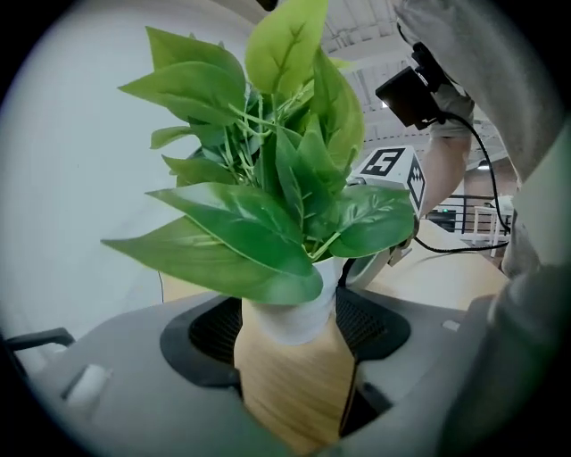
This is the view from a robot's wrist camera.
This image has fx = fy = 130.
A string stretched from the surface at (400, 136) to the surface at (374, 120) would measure 1.84 meters.
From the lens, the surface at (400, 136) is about 2.94 meters away.
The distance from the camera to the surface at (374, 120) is 2.15 meters.
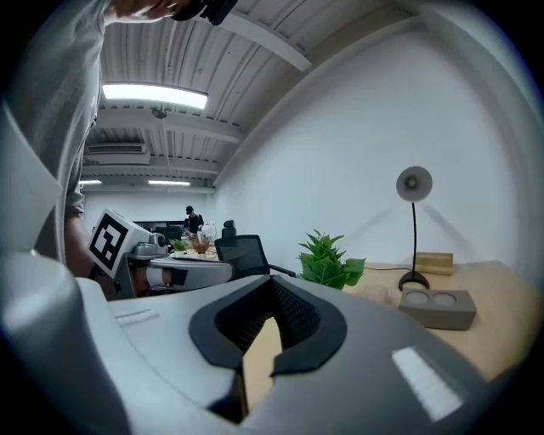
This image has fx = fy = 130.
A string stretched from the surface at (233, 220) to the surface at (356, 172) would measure 2.39 meters.
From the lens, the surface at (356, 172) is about 0.77 meters away.
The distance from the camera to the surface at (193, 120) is 1.55 meters.
